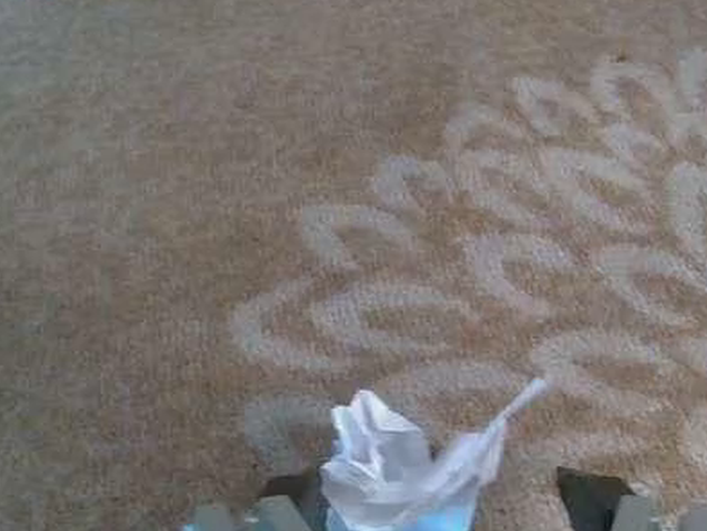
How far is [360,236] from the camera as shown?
311mm

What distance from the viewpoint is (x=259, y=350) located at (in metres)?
0.276

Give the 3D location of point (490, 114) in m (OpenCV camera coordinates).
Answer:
(0.069, -0.075, 0.358)

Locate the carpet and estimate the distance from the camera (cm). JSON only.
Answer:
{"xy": [114, 251], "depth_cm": 31.6}

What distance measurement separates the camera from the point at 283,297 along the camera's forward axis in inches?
11.52

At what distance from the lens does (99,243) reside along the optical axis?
0.320 metres

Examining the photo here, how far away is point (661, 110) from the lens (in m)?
0.351

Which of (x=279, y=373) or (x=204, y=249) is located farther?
(x=204, y=249)

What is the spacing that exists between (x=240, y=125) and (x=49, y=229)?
0.103 meters

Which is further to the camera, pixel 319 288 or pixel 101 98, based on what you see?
pixel 101 98

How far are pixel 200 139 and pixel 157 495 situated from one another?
7.28 inches

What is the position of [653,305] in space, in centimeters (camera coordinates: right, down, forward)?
(12.0, 1.6, 27.5)

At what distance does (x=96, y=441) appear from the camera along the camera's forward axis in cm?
25.7

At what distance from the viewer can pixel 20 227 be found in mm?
330

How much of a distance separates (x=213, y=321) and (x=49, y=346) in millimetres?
64

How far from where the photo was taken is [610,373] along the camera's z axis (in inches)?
10.08

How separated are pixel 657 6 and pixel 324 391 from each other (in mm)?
311

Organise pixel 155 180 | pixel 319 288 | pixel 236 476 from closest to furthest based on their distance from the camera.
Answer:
pixel 236 476, pixel 319 288, pixel 155 180

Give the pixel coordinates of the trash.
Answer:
(403, 470)
